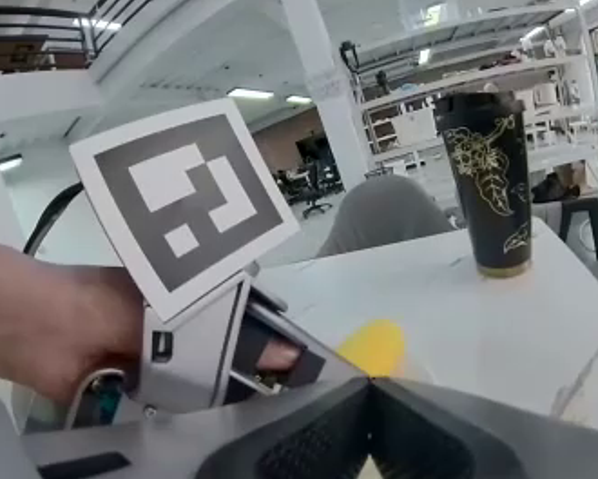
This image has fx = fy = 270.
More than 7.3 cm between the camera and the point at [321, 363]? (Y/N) Y
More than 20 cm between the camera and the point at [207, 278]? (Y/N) N
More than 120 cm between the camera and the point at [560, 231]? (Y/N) N
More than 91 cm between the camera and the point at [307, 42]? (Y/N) Y
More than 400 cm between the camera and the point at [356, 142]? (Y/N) N
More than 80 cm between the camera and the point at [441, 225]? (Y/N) N
